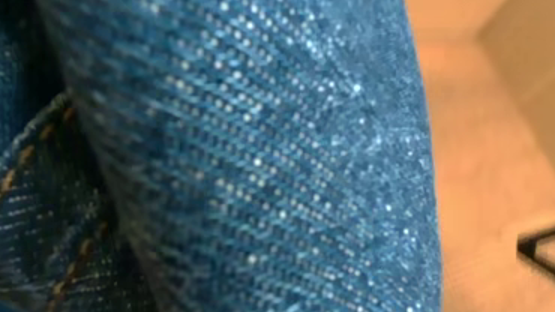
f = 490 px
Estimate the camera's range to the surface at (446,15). 83.0 cm.
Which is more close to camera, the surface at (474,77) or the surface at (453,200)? That's the surface at (453,200).
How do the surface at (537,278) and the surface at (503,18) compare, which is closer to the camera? The nearer one is the surface at (537,278).
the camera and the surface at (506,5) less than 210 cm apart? yes
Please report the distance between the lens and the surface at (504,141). Estimated at 87.1 cm.
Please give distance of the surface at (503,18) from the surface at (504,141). It's about 25.7 cm.
